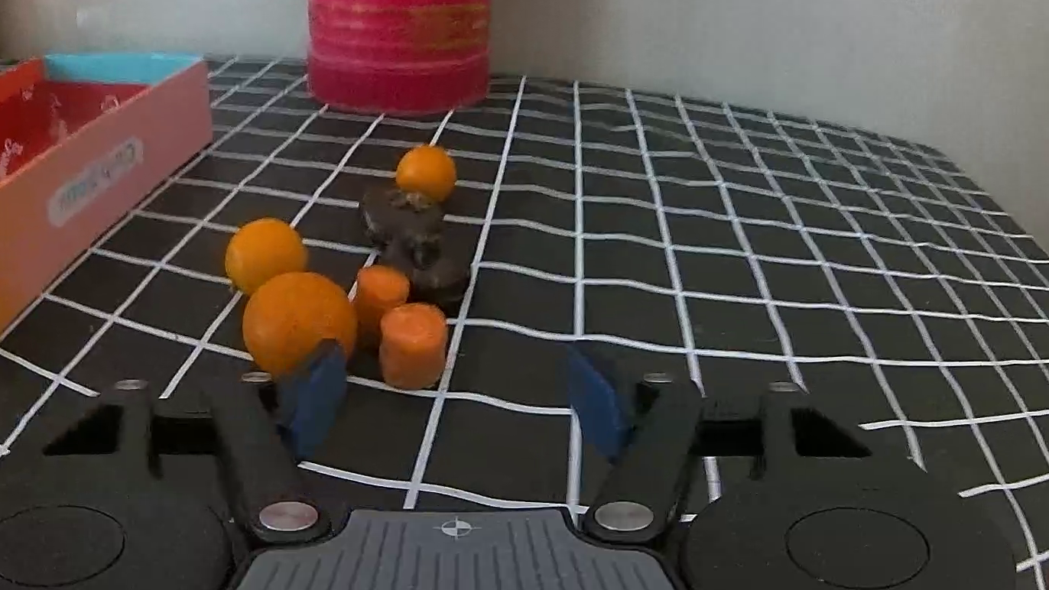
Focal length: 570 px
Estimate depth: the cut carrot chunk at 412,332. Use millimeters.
Estimated at 186 mm.

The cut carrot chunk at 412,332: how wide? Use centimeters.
About 2.2 cm across.

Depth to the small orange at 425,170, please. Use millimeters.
Around 286 mm.

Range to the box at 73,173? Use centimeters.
I'd say 23.0 cm.

